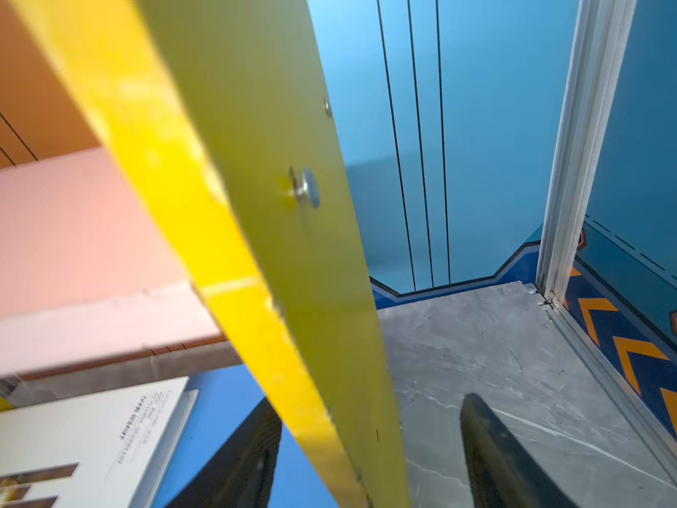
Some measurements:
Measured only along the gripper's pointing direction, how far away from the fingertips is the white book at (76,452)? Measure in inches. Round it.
4 in.
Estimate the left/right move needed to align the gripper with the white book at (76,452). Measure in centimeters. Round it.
Left 29 cm.
